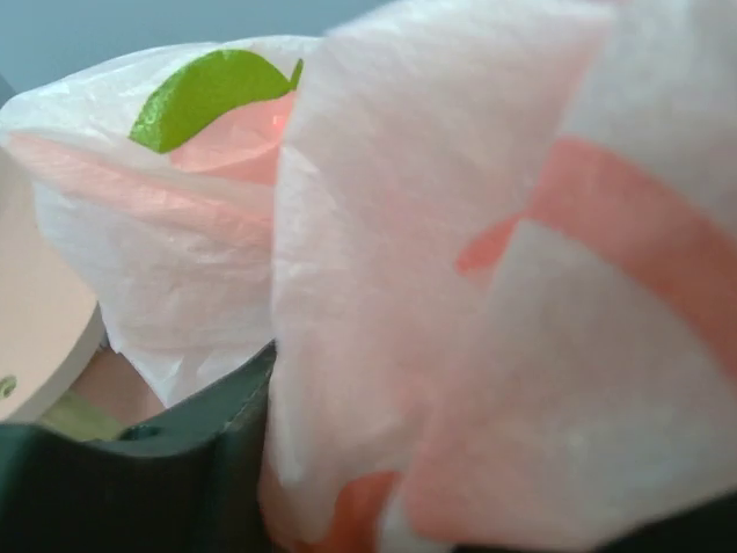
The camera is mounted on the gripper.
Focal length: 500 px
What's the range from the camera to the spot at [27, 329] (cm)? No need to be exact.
28
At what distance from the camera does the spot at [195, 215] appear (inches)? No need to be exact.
5
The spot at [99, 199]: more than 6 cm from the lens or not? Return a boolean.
true
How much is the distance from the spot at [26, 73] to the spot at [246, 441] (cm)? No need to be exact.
82
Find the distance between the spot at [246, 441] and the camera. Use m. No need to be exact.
0.07
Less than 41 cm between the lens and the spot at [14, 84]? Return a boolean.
false
